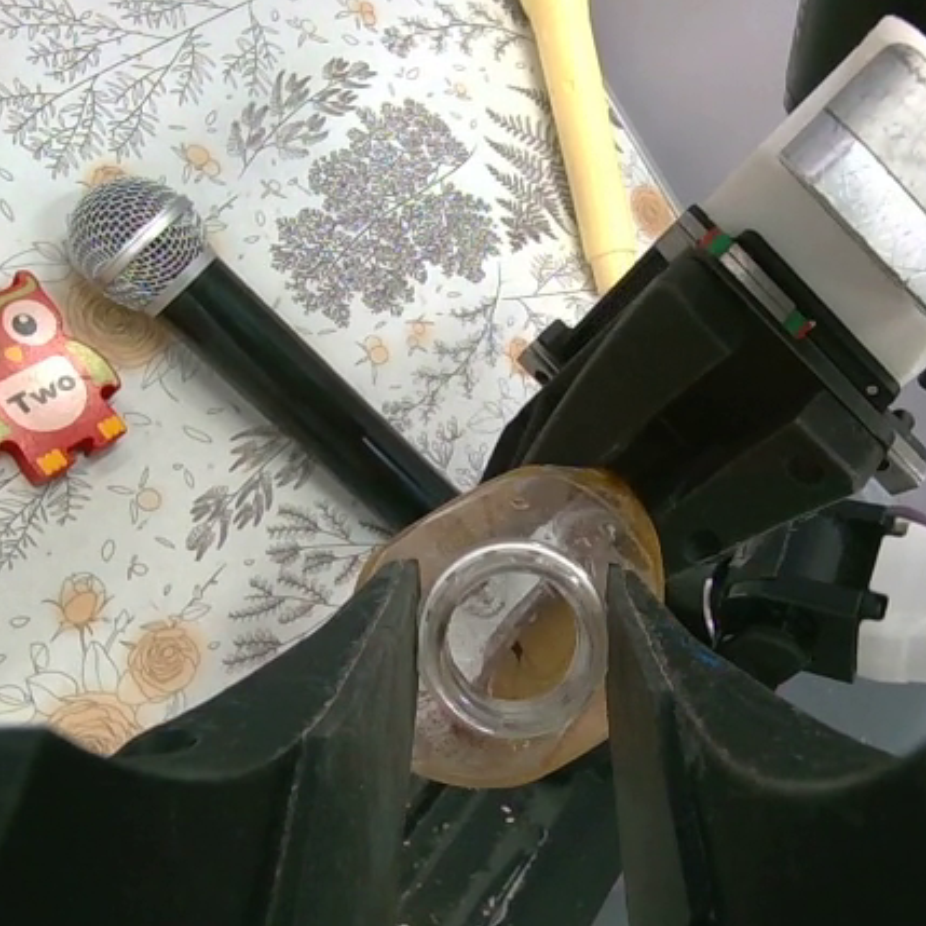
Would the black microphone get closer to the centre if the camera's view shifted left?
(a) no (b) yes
b
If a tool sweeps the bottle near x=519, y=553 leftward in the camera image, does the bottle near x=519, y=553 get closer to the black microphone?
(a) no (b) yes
b
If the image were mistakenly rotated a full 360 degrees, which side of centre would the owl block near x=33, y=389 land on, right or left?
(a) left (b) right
a
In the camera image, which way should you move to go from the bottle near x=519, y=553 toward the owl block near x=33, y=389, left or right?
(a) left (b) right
a
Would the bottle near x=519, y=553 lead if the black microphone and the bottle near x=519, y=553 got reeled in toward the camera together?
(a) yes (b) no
a
